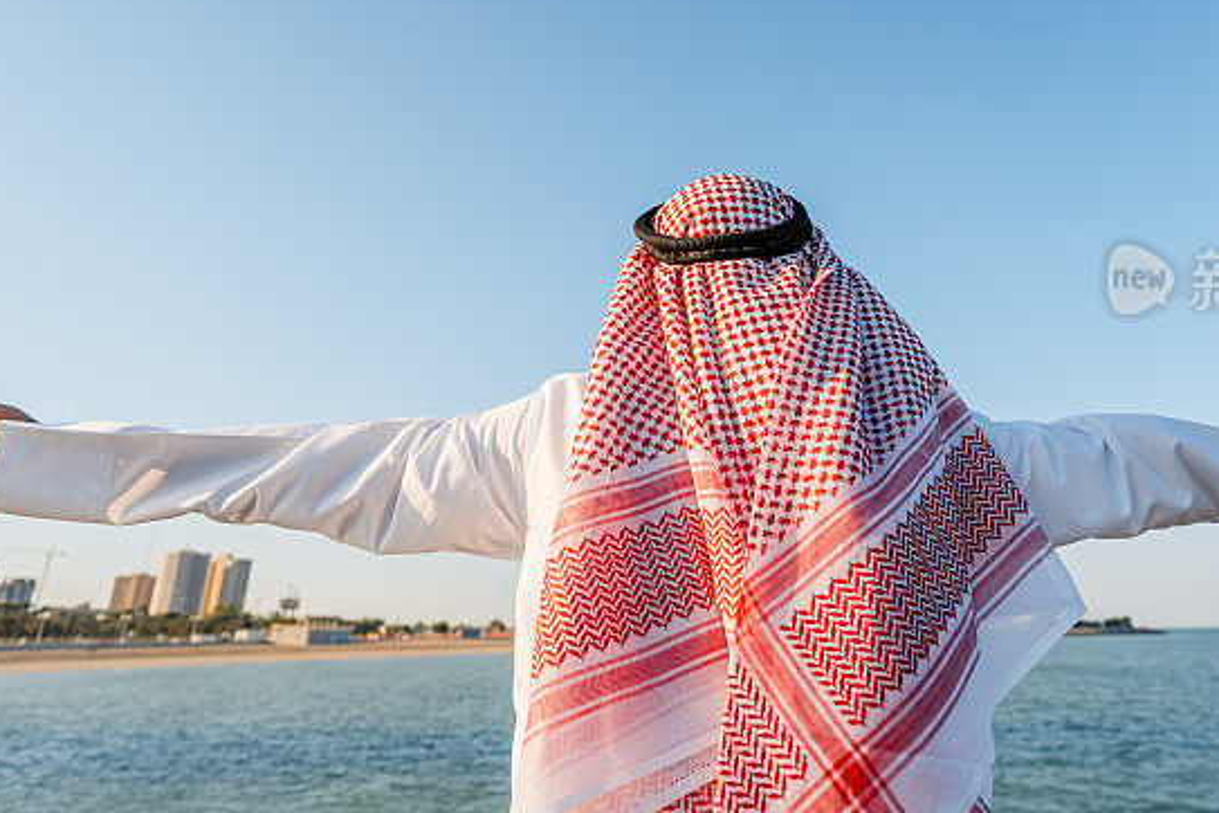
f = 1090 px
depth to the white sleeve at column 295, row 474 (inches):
46.0
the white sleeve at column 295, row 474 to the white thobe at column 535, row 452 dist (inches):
10.2
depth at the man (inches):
40.0
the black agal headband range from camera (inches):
47.5
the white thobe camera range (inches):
46.3
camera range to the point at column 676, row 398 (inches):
45.2
